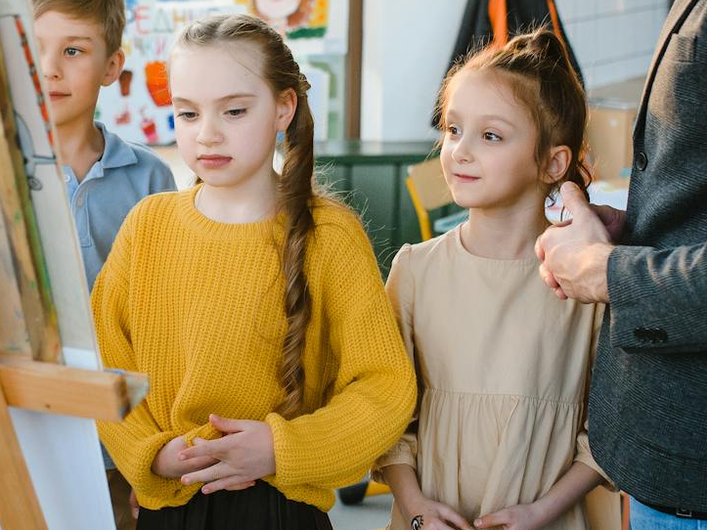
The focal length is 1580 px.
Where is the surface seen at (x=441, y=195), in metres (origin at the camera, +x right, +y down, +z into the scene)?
(0.20, -0.16, 3.61)

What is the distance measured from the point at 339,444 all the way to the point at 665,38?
562 mm

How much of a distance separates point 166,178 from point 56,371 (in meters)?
0.88

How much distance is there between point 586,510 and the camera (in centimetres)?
195

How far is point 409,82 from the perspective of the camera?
474 centimetres

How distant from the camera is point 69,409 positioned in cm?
137

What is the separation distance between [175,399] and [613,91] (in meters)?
3.66

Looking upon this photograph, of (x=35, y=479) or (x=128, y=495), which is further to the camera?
(x=128, y=495)

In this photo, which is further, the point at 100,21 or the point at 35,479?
the point at 100,21

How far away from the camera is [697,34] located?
4.83 feet

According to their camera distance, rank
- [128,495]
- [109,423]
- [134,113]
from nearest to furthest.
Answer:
[109,423] < [128,495] < [134,113]

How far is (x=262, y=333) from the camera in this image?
1804 mm

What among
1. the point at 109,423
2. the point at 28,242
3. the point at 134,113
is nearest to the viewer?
the point at 28,242

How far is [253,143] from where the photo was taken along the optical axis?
1.79 m

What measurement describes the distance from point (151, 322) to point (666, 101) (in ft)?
2.15

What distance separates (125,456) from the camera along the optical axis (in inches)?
70.4

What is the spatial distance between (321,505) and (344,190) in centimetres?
245

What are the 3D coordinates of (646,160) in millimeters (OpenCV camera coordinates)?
(291, -104, 1589)

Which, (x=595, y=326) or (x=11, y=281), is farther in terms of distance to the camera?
(x=595, y=326)

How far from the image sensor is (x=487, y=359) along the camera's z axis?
1858 millimetres

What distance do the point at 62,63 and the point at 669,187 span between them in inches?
34.2

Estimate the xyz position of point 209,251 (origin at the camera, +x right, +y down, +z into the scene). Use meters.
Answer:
(-0.17, -0.02, 1.81)

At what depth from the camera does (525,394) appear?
6.08 feet
